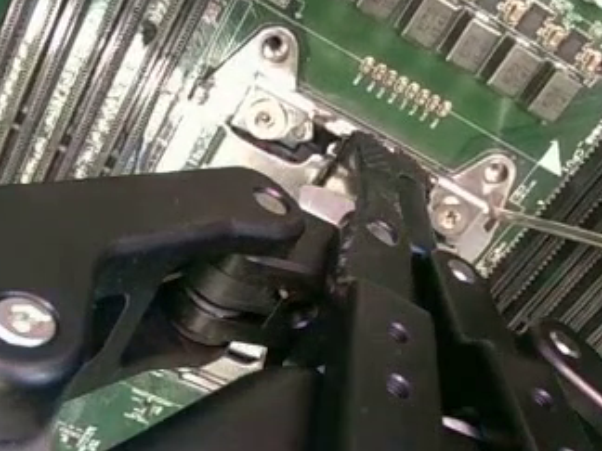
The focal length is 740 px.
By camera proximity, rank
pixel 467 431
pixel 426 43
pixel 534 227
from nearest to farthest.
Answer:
1. pixel 467 431
2. pixel 426 43
3. pixel 534 227

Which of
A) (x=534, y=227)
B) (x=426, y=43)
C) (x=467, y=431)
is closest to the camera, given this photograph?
(x=467, y=431)

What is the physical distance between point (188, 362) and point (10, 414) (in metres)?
0.04

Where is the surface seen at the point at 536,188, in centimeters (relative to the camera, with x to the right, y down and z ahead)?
(5.4, -0.8, 16.6)

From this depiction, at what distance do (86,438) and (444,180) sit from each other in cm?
12.5

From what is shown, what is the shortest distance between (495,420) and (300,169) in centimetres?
8.0

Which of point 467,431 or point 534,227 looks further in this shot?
point 534,227

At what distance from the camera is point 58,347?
69 millimetres

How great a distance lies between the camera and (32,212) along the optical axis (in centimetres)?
8.3

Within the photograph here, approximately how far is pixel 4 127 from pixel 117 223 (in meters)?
0.08

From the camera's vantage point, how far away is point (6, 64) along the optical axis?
0.495ft

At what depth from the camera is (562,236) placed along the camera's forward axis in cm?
16.9

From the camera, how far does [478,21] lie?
140 millimetres

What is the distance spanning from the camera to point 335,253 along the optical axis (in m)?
0.12

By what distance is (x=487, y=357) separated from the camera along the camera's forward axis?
3.89 inches

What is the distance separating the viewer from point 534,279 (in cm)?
17.7

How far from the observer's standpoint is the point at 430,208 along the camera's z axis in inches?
6.44

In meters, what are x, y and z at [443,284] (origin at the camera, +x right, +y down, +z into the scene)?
(0.023, 0.010, 0.121)

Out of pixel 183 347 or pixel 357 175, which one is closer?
pixel 183 347

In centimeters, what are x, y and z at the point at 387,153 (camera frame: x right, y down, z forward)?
(1.9, -1.6, 15.9)

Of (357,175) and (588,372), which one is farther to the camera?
(357,175)
